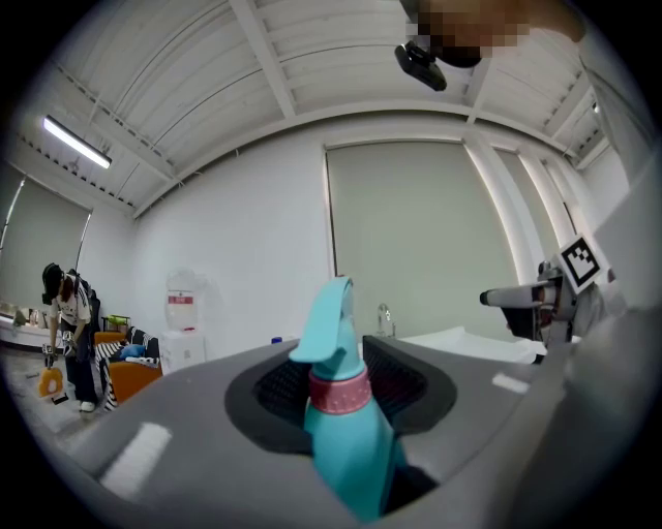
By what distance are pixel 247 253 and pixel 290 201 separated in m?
0.49

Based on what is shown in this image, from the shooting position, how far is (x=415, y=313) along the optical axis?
918 millimetres

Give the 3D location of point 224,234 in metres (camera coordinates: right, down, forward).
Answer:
(-0.901, -0.233, 1.137)

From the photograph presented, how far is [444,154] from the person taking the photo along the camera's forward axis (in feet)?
3.76

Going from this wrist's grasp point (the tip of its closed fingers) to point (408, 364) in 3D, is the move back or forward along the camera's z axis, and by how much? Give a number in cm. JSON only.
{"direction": "back", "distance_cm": 4.5}

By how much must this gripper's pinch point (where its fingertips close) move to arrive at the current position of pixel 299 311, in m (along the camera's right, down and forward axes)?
(-0.206, 0.240, 0.771)

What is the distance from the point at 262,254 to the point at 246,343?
614 millimetres

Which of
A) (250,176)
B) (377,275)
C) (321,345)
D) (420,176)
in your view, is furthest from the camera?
(250,176)

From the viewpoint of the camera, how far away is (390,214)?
1.10m

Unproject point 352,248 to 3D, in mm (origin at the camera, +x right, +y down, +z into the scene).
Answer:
(135, -95, 1088)

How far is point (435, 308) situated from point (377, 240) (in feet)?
2.03

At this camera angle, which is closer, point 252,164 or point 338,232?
point 338,232

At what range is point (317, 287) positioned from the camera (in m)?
0.90

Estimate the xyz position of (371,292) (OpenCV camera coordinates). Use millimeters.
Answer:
(254, 205, 994)

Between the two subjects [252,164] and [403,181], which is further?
[252,164]

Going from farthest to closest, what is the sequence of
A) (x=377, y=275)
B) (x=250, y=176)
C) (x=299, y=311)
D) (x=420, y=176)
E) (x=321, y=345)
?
(x=250, y=176), (x=420, y=176), (x=377, y=275), (x=299, y=311), (x=321, y=345)

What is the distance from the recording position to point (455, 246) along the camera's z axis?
964mm

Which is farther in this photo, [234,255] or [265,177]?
[265,177]

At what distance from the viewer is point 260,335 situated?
0.89 metres

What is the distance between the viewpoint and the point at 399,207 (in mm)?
1101

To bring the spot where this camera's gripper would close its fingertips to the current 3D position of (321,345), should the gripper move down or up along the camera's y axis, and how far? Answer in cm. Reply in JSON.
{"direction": "up", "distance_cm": 1.7}

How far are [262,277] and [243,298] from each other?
0.20 metres

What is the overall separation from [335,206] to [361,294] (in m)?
0.71

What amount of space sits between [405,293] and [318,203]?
85.4 centimetres

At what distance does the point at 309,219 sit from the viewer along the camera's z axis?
1.02 m

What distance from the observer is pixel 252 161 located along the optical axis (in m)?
1.31

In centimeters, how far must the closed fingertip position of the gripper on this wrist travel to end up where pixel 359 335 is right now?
94.3
